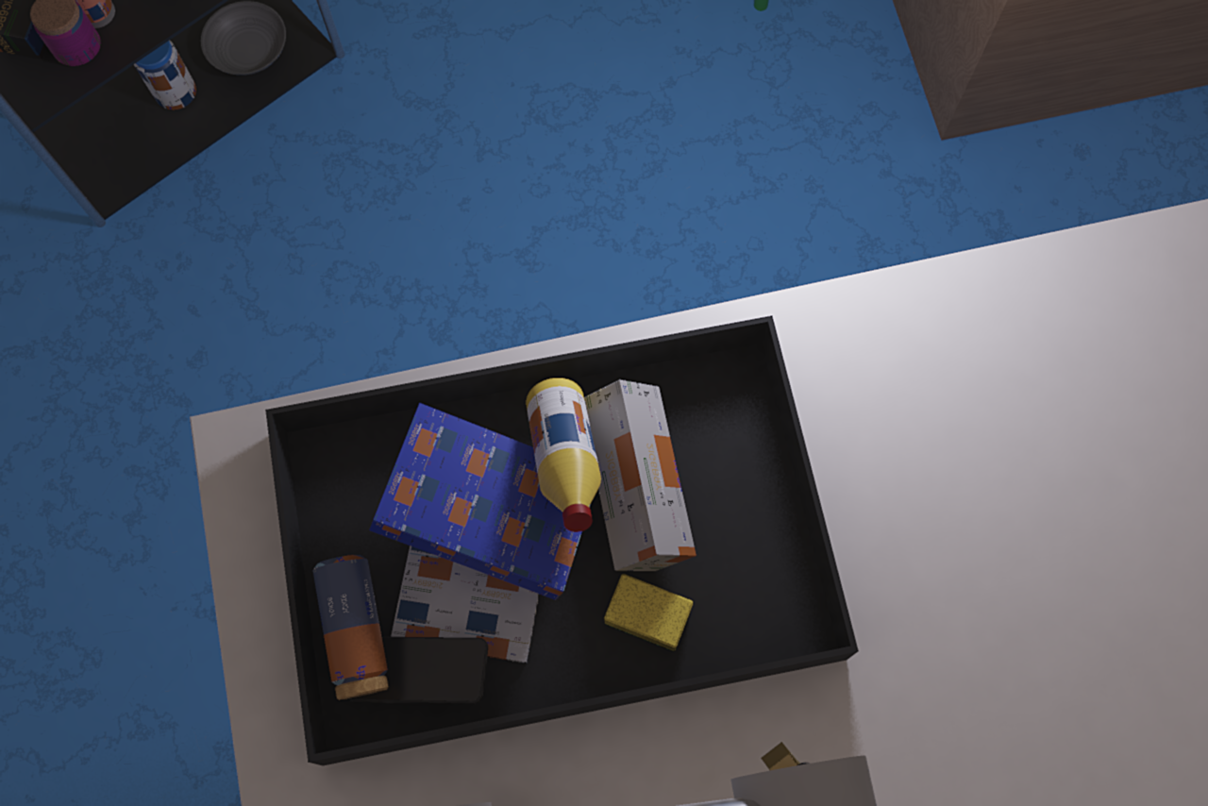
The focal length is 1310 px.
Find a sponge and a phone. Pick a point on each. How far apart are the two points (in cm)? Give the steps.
Sponge: at (648, 612), depth ≈ 146.4 cm
Phone: at (432, 671), depth ≈ 144.7 cm
Difference across the image ≈ 24.8 cm
Depth difference = 146.4 - 144.7 = 1.7 cm
Straight-line distance = √(difference across the image² + depth difference²) = √(24.8² + 1.7²) = 24.9 cm
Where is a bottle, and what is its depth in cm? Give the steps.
Position in the image: (563, 449)
Edges: (536, 461), (594, 449)
Span in the image = √((594 - 536)² + (461 - 449)²) = 59 px
Real span ≈ 6.3 cm
Depth = focal length · real span / span in the image = 1310 · 6.3 / 59 = 139.9 cm
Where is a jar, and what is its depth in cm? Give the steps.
Position in the image: (350, 626)
Edges: (339, 557), (362, 694)
Span in the image = √((362 - 339)² + (694 - 557)²) = 139 px
Real span ≈ 14.9 cm
Depth = focal length · real span / span in the image = 1310 · 14.9 / 139 = 140.4 cm
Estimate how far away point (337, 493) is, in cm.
154.8
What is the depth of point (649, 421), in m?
1.504
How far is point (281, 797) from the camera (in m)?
1.442
